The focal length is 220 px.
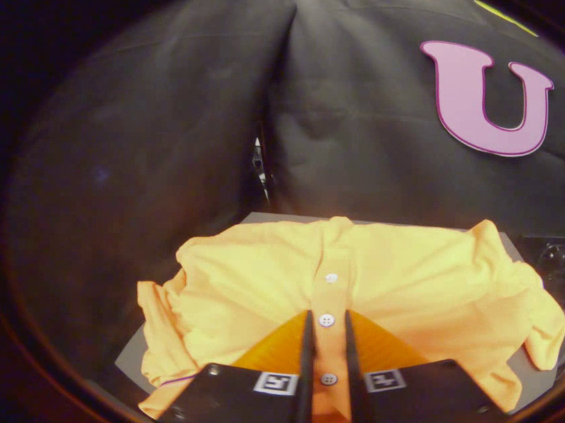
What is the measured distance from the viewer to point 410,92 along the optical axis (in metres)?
0.321

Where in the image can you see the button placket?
(329, 302)

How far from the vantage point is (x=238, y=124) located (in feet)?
1.145

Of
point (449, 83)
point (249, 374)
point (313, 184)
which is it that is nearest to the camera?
point (249, 374)

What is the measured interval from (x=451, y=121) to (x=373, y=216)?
330mm

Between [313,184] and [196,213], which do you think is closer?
[196,213]

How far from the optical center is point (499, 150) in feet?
0.887

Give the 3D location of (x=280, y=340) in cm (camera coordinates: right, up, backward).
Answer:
(-0.5, -8.1, -10.1)

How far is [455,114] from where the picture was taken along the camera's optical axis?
0.294 m

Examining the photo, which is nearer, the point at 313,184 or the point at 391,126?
the point at 391,126

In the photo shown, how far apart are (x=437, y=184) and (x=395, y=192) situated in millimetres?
104

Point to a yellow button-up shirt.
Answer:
[368,282]

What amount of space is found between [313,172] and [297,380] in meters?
0.486

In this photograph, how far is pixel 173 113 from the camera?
249 mm

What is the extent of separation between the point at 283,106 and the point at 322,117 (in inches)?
3.53

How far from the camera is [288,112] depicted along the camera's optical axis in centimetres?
43.3

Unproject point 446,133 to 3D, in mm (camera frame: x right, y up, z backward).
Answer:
(320, 199, -329)

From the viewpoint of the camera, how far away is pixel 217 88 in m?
0.286

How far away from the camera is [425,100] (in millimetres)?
314
